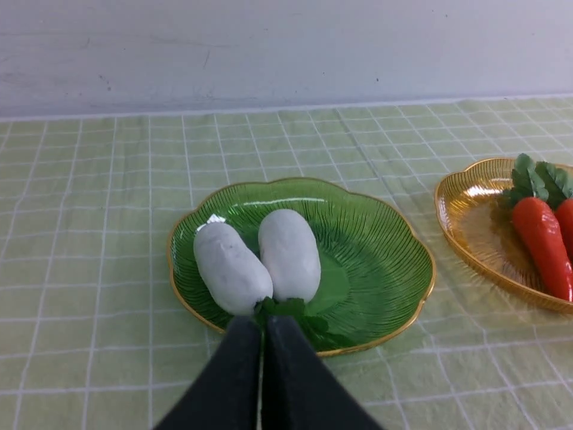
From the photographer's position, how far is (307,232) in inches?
19.98

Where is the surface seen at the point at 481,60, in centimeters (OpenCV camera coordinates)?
(30.5, -24.2, 87.3)

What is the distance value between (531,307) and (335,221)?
20.1 cm

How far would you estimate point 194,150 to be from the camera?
706 mm

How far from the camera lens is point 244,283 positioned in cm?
43.6

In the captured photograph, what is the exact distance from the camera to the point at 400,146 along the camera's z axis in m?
0.757

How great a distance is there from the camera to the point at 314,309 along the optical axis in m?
0.493

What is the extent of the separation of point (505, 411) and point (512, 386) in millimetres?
28

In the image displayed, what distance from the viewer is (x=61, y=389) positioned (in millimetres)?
408

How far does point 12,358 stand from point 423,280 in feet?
1.174

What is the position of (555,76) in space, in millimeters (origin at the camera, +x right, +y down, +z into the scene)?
(443, -228, 928)

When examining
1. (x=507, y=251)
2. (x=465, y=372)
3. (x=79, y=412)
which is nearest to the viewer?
(x=79, y=412)

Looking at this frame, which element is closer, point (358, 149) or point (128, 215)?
point (128, 215)

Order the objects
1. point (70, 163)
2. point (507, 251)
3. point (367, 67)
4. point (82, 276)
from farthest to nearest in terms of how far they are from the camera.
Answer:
point (367, 67), point (70, 163), point (507, 251), point (82, 276)

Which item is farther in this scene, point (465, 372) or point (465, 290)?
point (465, 290)

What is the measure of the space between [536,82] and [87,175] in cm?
73.4

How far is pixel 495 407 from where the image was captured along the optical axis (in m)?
0.427

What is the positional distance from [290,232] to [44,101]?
1.471ft

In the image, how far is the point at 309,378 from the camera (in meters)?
0.088

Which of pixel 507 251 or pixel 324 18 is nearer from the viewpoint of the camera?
pixel 507 251

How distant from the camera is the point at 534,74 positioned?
915mm

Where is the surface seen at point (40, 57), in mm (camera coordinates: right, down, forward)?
(-322, -207, 693)

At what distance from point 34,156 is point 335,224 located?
0.387m
